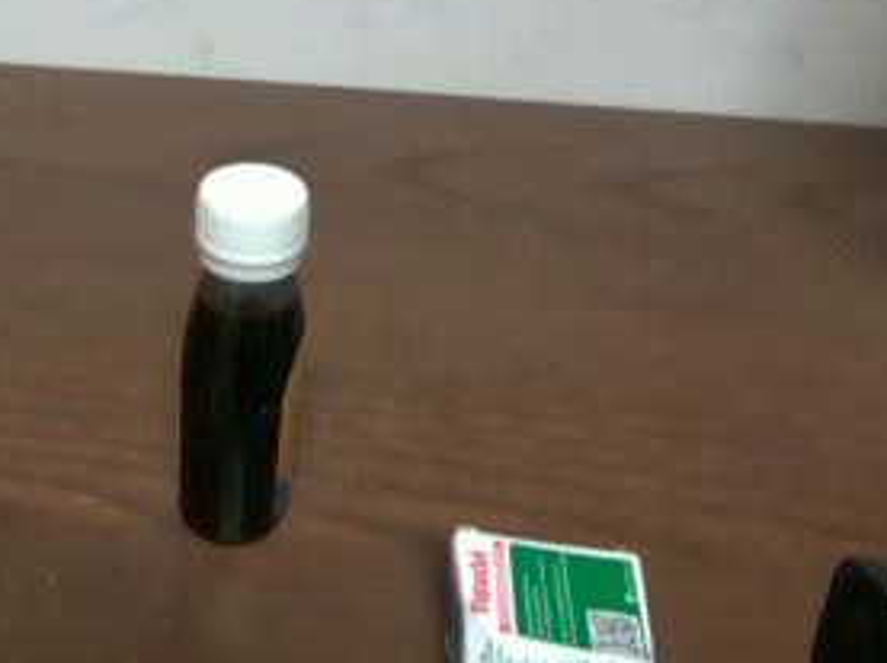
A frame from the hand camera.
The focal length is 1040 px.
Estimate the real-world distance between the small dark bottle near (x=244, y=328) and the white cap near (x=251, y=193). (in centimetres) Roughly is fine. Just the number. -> 4
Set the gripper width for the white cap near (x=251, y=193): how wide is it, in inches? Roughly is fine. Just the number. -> 1
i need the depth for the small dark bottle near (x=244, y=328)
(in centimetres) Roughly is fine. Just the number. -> 28
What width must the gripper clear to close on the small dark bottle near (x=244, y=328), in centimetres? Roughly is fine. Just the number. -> 3
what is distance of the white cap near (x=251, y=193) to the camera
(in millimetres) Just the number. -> 272
